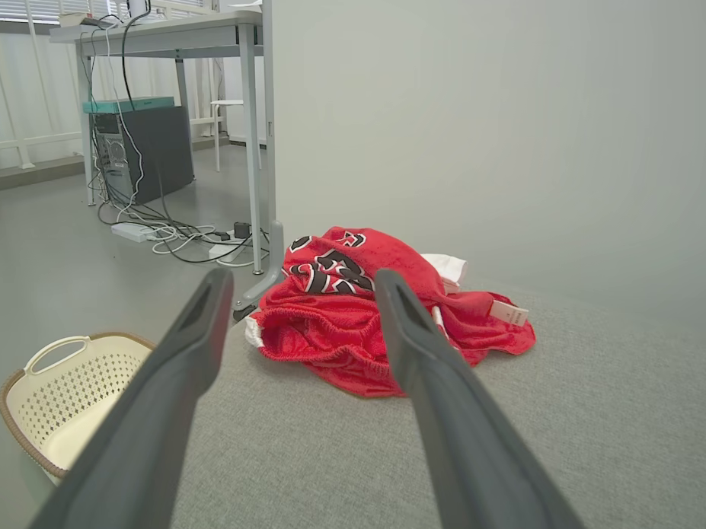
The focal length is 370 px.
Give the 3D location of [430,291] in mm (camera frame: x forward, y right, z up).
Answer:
(319, 64, -23)

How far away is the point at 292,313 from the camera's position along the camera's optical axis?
1.063 feet

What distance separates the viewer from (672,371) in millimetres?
358

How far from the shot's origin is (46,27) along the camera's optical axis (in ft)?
6.58

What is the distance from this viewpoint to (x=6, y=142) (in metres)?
2.03

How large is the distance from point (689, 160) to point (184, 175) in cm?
210.7

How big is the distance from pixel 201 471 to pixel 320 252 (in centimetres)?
20.2

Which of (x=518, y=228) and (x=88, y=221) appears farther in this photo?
(x=88, y=221)

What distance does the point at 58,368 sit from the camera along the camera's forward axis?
2.038ft

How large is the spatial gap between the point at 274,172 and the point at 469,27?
21.78 inches

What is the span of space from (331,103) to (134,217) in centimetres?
128.0

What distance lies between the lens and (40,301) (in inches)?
42.25

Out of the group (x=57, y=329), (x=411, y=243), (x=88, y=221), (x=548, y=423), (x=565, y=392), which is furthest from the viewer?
(x=88, y=221)

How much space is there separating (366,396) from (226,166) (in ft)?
8.44

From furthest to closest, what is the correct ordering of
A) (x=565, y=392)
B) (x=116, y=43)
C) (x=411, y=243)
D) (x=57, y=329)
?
(x=116, y=43) > (x=57, y=329) > (x=411, y=243) > (x=565, y=392)

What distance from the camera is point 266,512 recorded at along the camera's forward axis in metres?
0.23

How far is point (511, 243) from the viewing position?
0.78 m

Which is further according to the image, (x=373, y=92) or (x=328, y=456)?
(x=373, y=92)

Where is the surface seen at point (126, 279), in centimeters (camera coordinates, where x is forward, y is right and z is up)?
(118.6, -76.2, -5.3)

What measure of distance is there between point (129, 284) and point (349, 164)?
0.85 metres

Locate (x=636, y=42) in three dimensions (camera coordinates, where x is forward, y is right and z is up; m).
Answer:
(0.576, 0.429, 0.337)

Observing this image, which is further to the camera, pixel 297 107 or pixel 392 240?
pixel 297 107

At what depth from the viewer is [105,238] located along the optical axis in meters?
1.48
